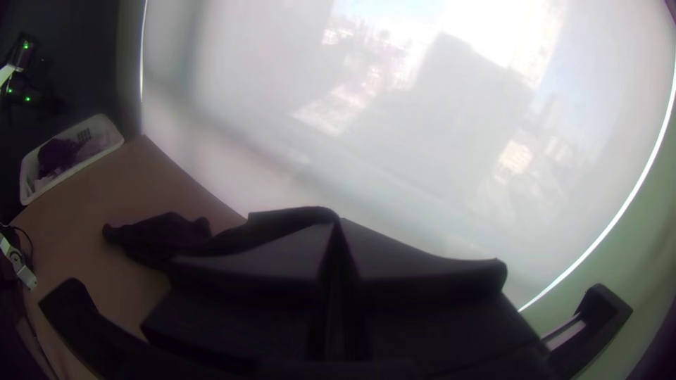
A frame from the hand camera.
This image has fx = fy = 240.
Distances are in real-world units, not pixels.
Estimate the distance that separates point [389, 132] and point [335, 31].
about 24.2 cm
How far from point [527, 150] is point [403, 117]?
about 27.8 cm
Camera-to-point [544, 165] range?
about 37.5 cm
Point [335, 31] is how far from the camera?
about 45.0 cm
